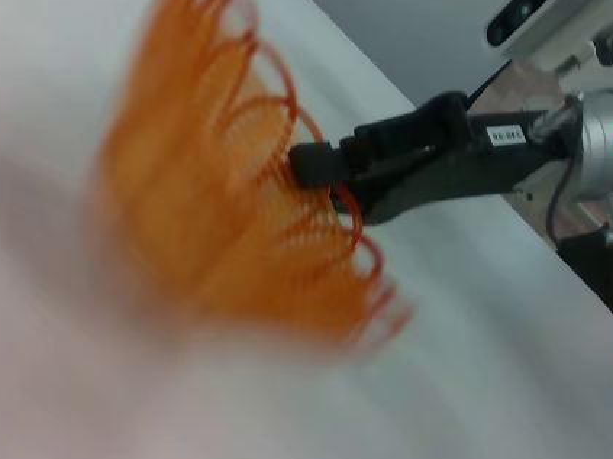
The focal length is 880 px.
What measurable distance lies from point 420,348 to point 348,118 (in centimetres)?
21.1

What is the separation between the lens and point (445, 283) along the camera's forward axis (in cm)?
54.6

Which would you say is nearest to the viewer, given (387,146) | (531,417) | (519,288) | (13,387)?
(13,387)

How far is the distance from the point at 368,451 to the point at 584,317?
1.192ft

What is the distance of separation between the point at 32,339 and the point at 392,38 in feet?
1.90

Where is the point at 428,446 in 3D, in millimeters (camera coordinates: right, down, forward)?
(56, 100, 409)

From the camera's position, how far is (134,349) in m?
0.31

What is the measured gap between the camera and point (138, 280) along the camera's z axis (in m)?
0.34

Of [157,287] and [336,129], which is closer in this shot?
[157,287]

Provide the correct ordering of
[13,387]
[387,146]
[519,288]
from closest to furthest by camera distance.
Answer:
1. [13,387]
2. [387,146]
3. [519,288]

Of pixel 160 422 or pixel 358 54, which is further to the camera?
pixel 358 54

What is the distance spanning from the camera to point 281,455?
1.091ft

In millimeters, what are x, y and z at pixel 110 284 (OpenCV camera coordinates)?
(-73, 21, 328)

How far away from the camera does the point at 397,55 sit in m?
0.81

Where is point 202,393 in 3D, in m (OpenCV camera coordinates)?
(-0.038, 0.060, 0.323)

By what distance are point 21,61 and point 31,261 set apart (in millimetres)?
118

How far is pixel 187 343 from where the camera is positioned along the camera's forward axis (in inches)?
13.23

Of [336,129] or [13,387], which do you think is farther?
[336,129]

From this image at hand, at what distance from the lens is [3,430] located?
0.833ft

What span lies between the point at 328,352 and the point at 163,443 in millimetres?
123

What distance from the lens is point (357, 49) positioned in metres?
0.74

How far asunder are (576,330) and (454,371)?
20.7 cm

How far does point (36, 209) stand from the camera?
32.6 centimetres
